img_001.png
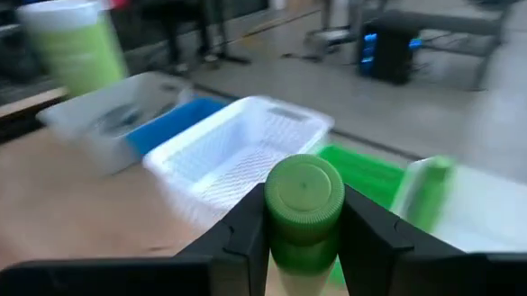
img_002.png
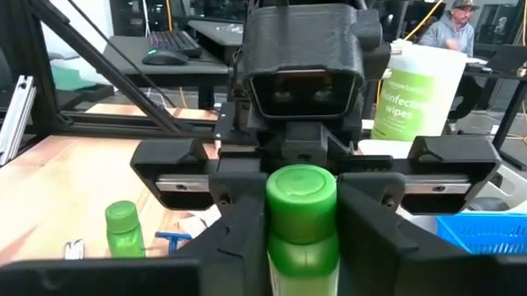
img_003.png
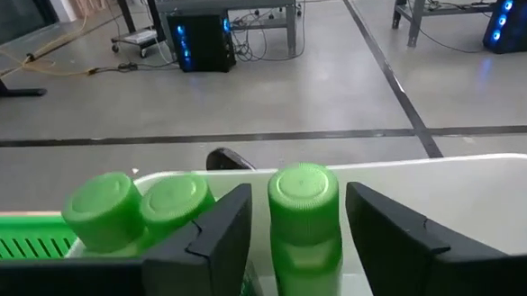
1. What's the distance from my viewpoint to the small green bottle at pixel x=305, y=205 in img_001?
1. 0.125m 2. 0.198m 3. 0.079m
3
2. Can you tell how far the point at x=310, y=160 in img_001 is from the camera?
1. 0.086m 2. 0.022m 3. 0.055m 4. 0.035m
1
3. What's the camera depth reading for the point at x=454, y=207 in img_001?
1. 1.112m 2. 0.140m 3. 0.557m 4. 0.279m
4
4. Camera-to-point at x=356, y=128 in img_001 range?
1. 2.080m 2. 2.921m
1
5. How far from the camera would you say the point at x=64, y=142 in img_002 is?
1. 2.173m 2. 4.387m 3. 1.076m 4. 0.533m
4
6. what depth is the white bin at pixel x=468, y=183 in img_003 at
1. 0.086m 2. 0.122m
2
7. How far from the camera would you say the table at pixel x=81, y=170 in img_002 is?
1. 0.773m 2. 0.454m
2
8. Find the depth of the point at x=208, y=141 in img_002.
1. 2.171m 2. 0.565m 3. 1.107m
2
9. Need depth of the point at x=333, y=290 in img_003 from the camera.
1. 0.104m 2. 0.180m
1
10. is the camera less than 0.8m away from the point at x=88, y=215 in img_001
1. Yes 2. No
1
